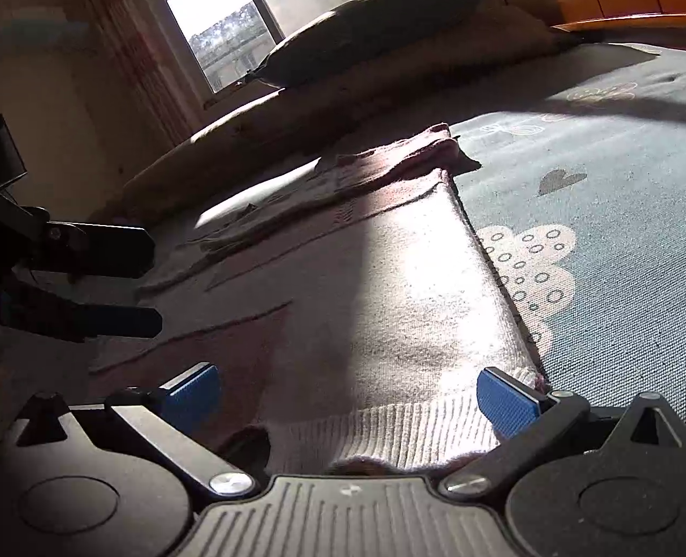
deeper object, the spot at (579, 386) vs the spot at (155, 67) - The spot at (155, 67).
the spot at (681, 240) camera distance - 159 millimeters.
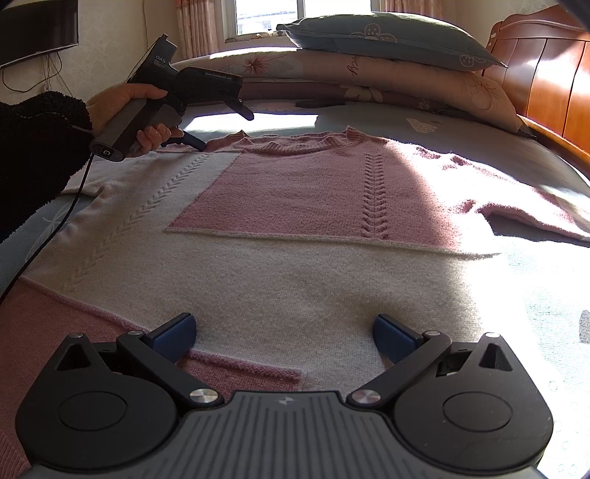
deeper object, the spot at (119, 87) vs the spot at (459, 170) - The spot at (459, 170).
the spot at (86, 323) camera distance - 145 millimeters.
